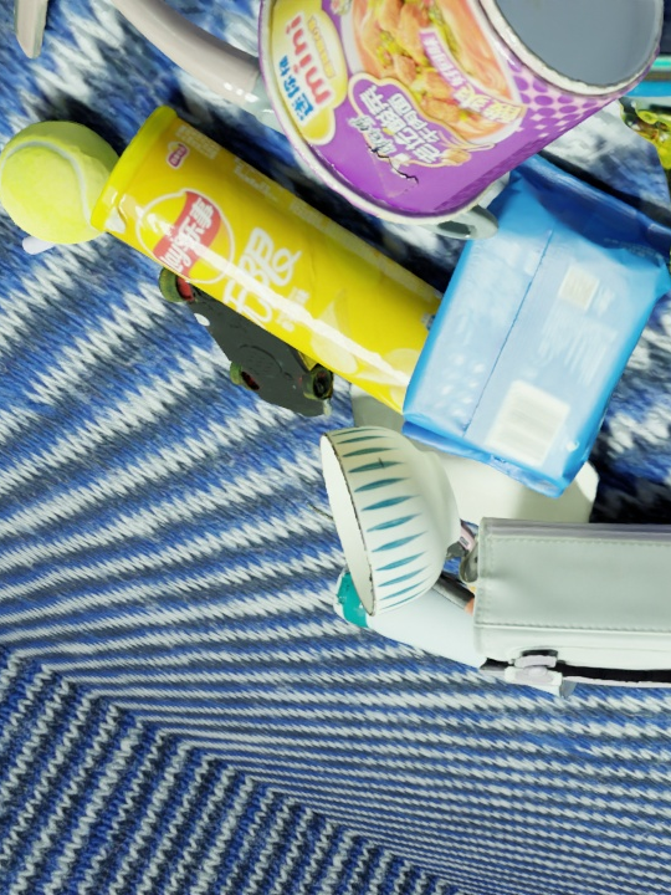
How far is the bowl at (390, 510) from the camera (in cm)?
70.1
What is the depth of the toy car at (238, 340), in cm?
69.1
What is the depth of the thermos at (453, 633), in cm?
98.2
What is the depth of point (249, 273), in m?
0.561
